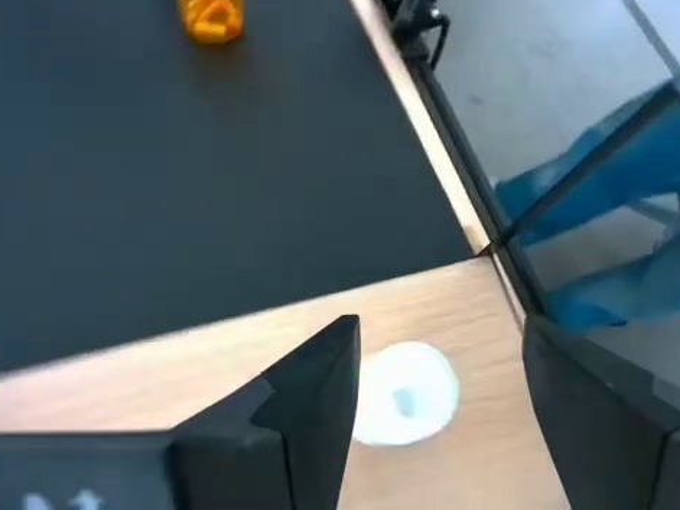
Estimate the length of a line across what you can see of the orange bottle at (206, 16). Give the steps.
Physical span ≈ 3.9 cm
Edge pixels: (181, 16), (241, 16)
Span in pixels = 241 − 181 = 60 px
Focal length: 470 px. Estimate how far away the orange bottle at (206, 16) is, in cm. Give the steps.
Distance from the camera = focal length × physical span / span in pixels = 470 × 3.9 / 60 = 30.6 cm
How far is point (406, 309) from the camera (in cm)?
22.8
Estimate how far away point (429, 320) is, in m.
0.229
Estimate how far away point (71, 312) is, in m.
0.232
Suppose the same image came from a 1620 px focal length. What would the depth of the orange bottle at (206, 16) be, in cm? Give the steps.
Distance from the camera = focal length × physical span / span in pixels = 1620 × 3.9 / 60 = 105.3 cm
